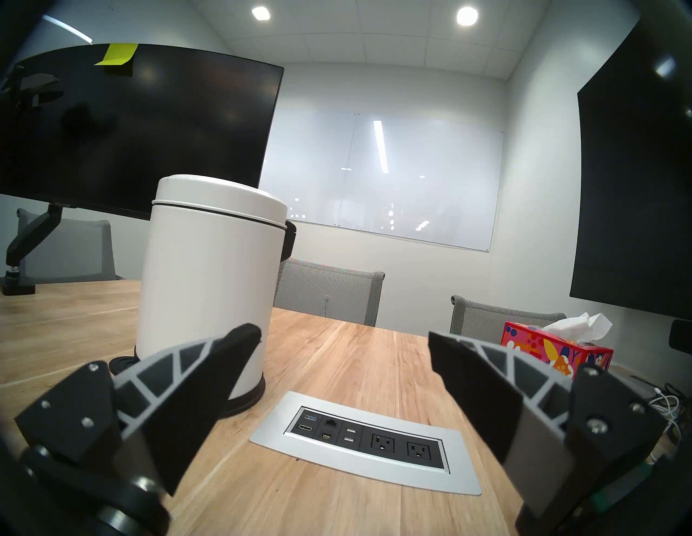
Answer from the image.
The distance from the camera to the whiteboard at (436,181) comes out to 248 centimetres.
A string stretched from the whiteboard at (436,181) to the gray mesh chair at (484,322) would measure 194 centimetres.
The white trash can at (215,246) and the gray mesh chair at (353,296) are 76 centimetres apart.
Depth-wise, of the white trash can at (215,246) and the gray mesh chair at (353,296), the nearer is the white trash can.
